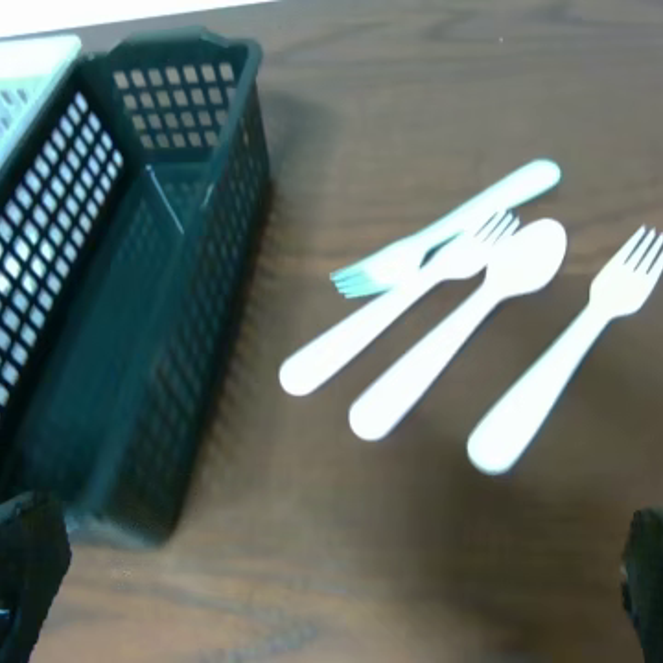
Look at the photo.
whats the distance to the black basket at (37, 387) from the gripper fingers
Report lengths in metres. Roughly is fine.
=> 0.29 m
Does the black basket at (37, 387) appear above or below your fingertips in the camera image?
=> above
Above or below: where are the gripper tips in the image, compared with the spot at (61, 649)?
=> above
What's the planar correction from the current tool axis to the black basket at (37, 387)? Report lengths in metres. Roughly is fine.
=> left by 0.17 m, down by 0.10 m
